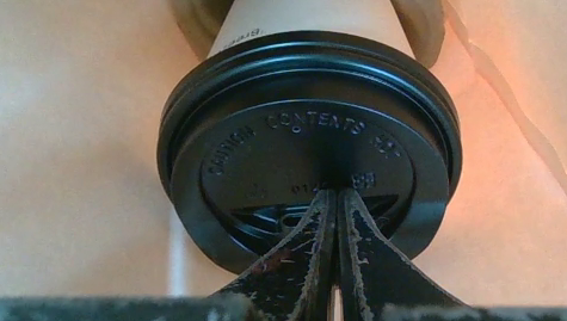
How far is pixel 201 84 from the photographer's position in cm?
13.1

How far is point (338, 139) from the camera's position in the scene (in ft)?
0.436

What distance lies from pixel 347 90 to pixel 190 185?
0.052 metres

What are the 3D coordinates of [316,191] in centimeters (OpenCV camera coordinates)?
(1.0, 0.8, 14.5)

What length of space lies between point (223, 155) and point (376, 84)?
0.044 metres

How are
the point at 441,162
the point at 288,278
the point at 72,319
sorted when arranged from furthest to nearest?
the point at 441,162
the point at 288,278
the point at 72,319

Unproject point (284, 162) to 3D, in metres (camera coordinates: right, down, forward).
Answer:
(0.001, 0.000, 0.141)

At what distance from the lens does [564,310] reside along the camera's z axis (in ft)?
0.104

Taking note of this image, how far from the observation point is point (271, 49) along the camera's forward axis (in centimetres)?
12.9

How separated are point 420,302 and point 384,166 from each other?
2.62 inches

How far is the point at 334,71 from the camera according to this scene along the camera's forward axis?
0.128 m

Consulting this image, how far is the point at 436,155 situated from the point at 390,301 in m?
0.066

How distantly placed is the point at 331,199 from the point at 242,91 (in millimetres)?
35

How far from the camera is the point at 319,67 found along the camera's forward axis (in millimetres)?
128

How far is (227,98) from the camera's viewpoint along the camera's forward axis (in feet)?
0.431

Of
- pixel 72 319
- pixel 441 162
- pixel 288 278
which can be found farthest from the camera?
pixel 441 162

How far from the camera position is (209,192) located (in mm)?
150

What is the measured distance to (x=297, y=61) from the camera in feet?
0.419

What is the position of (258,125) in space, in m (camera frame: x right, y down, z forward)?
(-0.006, -0.009, 0.132)

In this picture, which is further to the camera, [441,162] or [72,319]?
[441,162]

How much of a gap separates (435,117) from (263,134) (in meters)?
0.045
